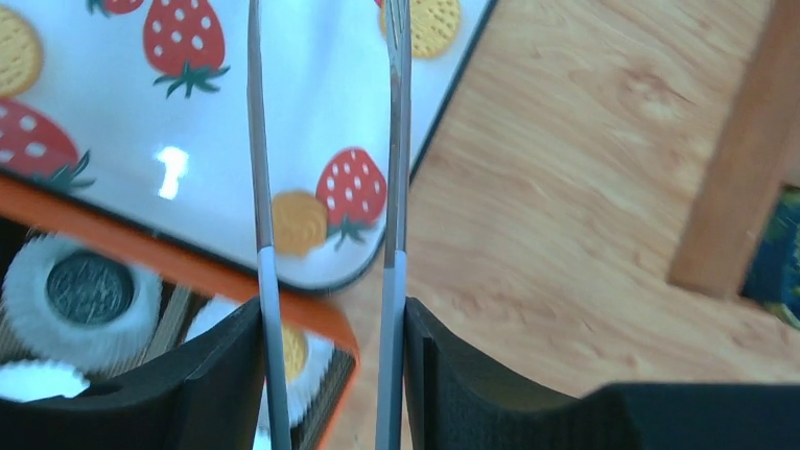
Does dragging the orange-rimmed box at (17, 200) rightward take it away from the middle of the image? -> No.
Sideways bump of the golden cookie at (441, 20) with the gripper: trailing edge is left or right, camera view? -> Left.
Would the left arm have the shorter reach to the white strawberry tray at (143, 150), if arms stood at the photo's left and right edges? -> Yes.
